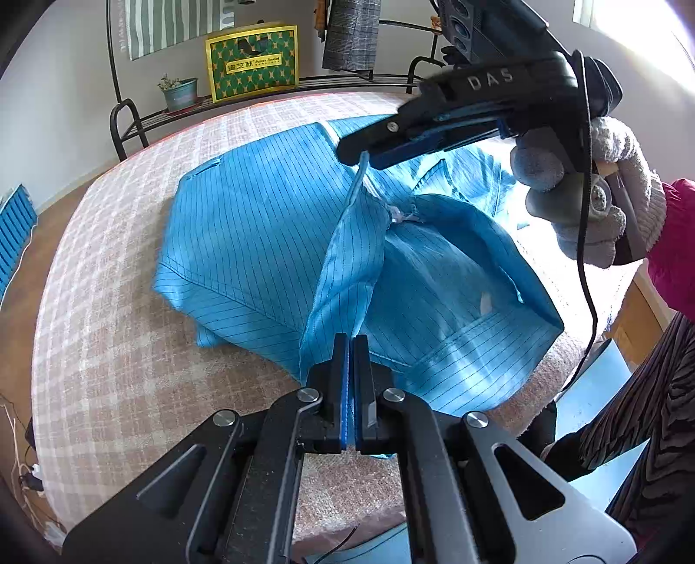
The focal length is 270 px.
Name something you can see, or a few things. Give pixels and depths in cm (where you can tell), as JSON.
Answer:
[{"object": "large light-blue pinstriped garment", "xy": [243, 234], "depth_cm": 19.2}, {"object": "grey checked garment", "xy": [352, 34]}, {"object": "potted plant", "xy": [180, 93], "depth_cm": 67.7}, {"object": "pink checked cover", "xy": [108, 347]}]

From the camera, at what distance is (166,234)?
0.190 metres

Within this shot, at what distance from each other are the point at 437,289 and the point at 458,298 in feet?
0.049

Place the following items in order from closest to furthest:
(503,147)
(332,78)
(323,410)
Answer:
(323,410) → (503,147) → (332,78)

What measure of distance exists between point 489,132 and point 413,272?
0.108 m

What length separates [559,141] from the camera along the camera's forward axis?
101 mm

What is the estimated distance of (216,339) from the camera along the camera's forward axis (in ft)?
0.544

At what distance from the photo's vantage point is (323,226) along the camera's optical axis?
191mm

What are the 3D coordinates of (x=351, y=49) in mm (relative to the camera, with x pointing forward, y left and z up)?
(695, -14, 797)

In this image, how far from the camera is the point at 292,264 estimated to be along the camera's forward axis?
0.573ft

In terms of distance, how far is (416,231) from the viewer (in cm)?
19.0

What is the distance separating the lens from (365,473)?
125mm

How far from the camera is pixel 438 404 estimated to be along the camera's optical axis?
12.4 cm

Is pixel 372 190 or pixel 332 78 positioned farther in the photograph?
pixel 332 78

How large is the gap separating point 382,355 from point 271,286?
82 mm

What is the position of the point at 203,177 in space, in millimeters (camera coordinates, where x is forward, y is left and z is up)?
(230, 146, 99)

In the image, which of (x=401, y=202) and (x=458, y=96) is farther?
(x=401, y=202)

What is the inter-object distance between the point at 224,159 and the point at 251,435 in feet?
0.877
